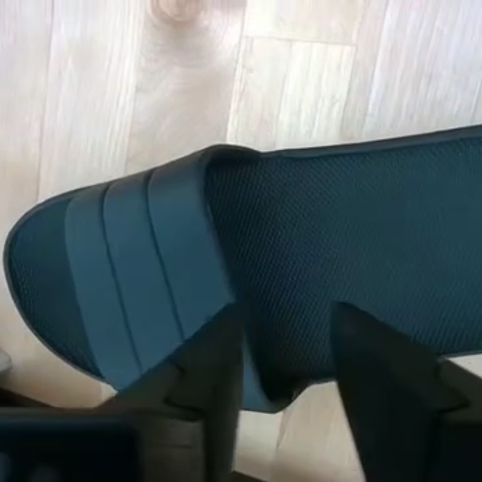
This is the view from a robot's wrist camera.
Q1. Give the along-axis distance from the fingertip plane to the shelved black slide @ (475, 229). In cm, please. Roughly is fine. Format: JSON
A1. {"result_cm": 3}

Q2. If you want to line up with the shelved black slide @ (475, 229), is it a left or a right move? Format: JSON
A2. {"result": "right"}

